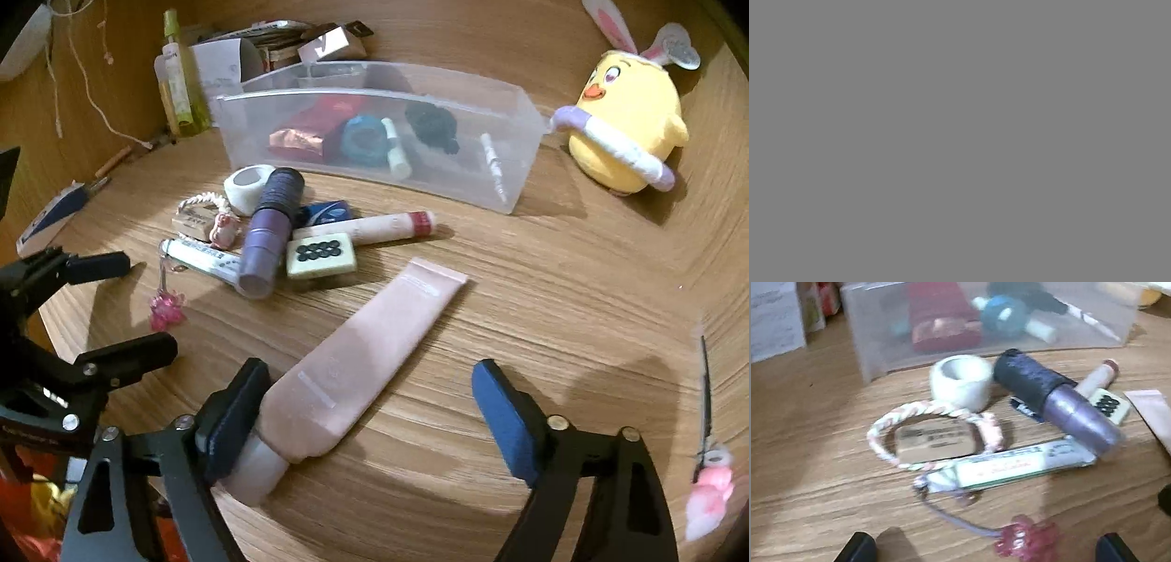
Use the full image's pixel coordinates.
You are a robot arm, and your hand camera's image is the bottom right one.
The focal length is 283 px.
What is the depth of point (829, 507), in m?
0.131
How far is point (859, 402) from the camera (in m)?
0.185
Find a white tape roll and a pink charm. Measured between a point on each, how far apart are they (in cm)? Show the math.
White tape roll: pixel (961, 381), depth: about 15.9 cm
Pink charm: pixel (1027, 539), depth: about 12.3 cm
Difference across the image: about 8.7 cm
Depth difference = 15.9 - 12.3 = 3.6 cm
Distance = sqrt(difference across the image^2 + depth difference^2) = sqrt(8.7^2 + 3.6^2) = 9.4 cm
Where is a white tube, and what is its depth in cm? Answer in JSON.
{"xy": [1019, 462], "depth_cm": 13.8}
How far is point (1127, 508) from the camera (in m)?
0.135
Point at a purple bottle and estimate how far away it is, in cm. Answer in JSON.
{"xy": [1060, 400], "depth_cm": 14.6}
